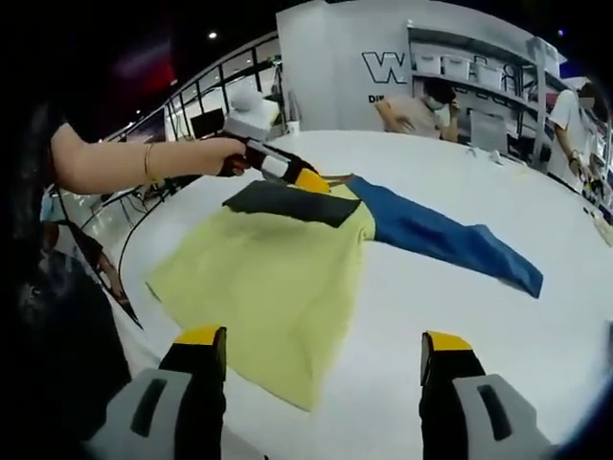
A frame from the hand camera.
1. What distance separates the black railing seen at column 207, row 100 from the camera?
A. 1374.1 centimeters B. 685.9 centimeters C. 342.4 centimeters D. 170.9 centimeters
C. 342.4 centimeters
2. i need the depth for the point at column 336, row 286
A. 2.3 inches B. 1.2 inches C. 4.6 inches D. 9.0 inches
D. 9.0 inches
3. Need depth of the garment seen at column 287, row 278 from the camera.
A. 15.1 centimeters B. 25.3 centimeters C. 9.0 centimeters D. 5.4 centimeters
B. 25.3 centimeters
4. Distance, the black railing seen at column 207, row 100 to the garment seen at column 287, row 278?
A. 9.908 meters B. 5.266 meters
B. 5.266 meters
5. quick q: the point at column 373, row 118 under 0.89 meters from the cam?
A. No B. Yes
A. No
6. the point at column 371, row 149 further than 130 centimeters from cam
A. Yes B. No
B. No
